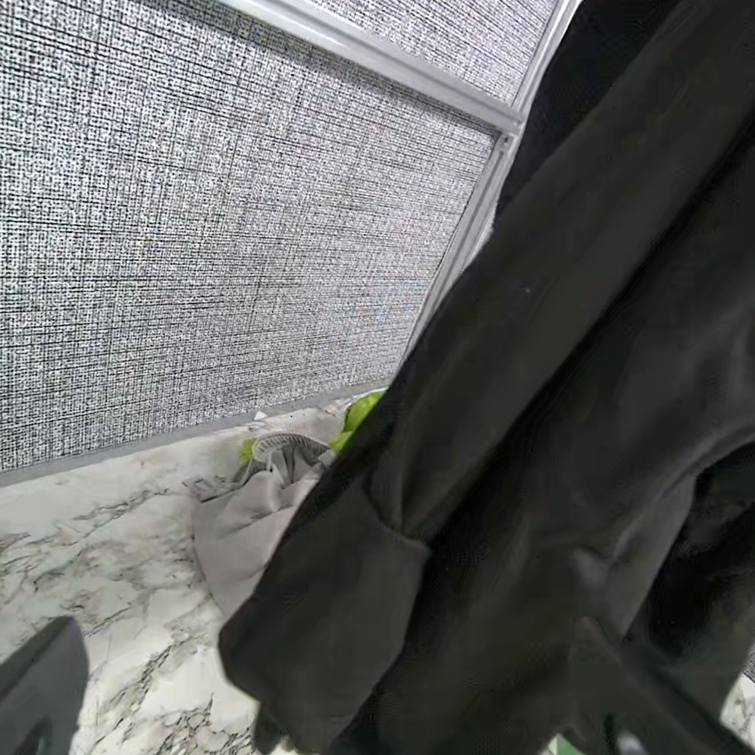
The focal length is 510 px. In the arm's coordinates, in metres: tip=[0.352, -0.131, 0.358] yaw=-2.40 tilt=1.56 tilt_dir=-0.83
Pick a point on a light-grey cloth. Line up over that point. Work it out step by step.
Light-grey cloth: at (242, 518)
Spot straight below the gripper: below the picture
Gap right in the picture ≈ 0.013 m
Gap up in the picture ≈ 0.309 m
Picture right, in the arm's axes = (cos(yaw), sin(yaw)) = (cos(-2.40), sin(-2.40)) = (-0.737, -0.675)
Picture up, in the arm's axes = (-sin(yaw), cos(yaw)) = (0.675, -0.737)
Move = gap right · picture right + gap up · picture up = 0.013 · (-0.737, -0.675) + 0.309 · (0.675, -0.737) = (0.199, -0.237) m
Target = tip + move = (0.352, -0.131) + (0.199, -0.237) = (0.551, -0.368) m
Length of the move = √(0.199² + (-0.237)²) = 0.309 m
Lined up before the move (within 0.02 m)? 0.309 ≥ 0.02, so no
